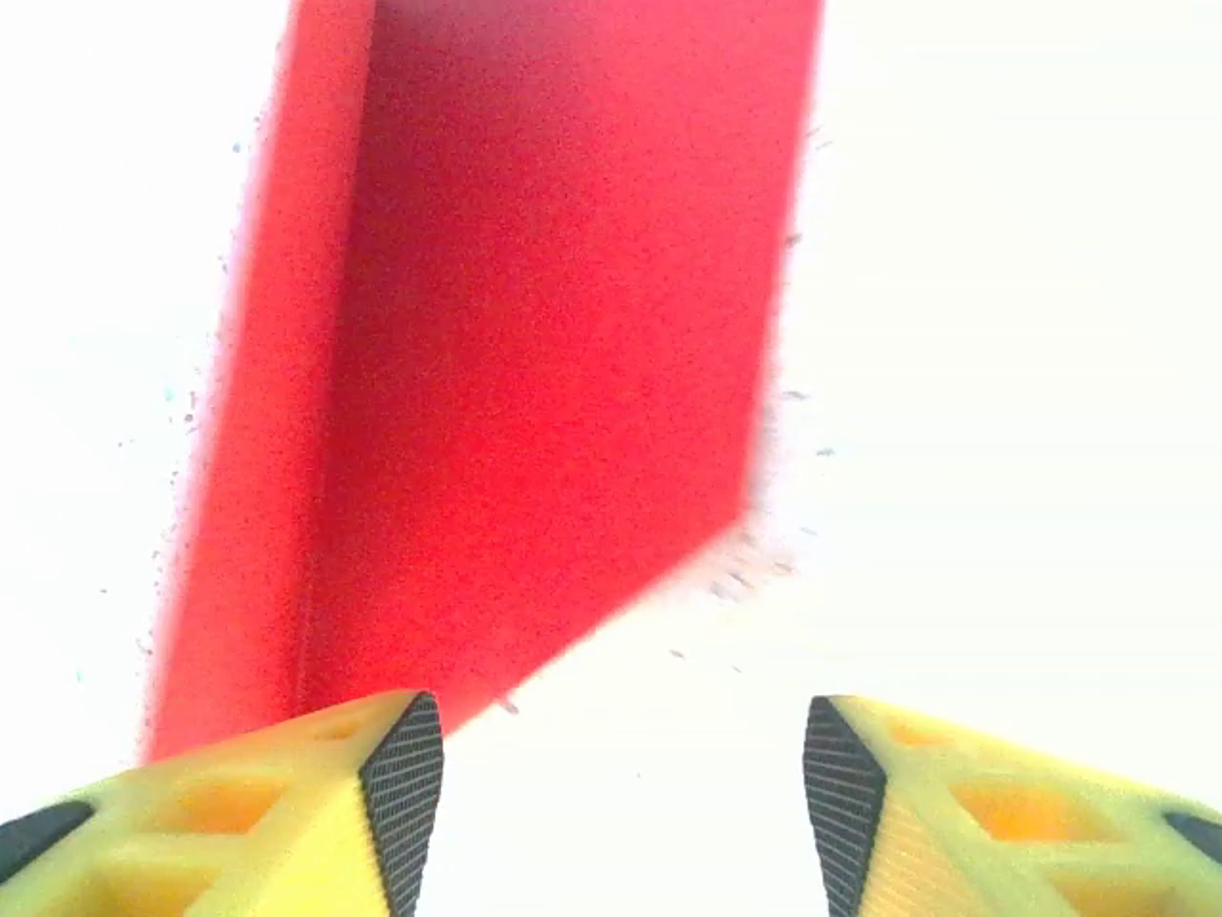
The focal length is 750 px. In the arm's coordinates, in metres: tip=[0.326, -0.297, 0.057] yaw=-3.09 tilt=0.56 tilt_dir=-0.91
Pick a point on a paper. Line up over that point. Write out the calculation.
Paper: at (518, 344)
Spot straight below the gripper: (708, 639)
Gap right in the image ≈ -0.035 m
Gap up in the image ≈ 0.055 m
Image right, in the arm's axes = (cos(yaw), sin(yaw)) = (cos(-3.09), sin(-3.09)) = (-0.999, -0.052)
Image up, in the arm's axes = (-sin(yaw), cos(yaw)) = (0.052, -0.999)
Move = gap right × image right + gap up × image up = -0.035 × (-0.999, -0.052) + 0.055 × (0.052, -0.999) = (0.038, -0.053) m
New position = tip + move = (0.326, -0.297) + (0.038, -0.053) = (0.364, -0.350) m
Distance to move = √(0.038² + (-0.053)²) = 0.065 m
Already lined up (within 0.02 m)? 0.065 ≥ 0.02, so no
